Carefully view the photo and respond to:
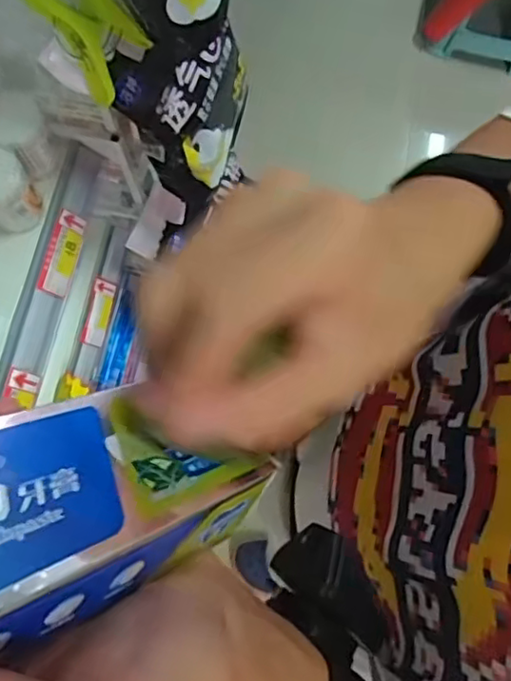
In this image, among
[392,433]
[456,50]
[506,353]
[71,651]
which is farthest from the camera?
[456,50]

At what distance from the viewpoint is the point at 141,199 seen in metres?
0.73

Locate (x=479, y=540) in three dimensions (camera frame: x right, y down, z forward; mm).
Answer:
(98, 87, 275)

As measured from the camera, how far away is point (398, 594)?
326 mm

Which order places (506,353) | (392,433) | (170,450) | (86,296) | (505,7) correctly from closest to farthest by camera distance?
(170,450) → (506,353) → (392,433) → (86,296) → (505,7)

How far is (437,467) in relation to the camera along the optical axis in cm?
31.5

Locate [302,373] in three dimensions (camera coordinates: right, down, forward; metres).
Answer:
(0.015, 0.011, 0.200)

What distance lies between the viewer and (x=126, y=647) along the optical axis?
0.562 feet

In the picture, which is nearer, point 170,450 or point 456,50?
point 170,450

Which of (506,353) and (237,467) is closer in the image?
(237,467)

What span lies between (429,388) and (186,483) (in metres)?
0.19

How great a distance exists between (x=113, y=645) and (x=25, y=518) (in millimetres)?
45

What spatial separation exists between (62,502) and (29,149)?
0.48 metres

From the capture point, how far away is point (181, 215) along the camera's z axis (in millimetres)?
781

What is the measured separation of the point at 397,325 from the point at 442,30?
179.1cm

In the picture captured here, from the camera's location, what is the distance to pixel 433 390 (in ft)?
1.11

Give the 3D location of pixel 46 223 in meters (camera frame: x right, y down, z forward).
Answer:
(-0.212, -0.118, 0.605)

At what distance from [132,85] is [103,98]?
44 mm

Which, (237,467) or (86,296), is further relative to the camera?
(86,296)

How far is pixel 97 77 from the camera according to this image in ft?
1.53

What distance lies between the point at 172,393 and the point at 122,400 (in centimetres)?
3.1

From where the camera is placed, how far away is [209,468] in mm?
206

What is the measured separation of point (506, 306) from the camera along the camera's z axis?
303 mm
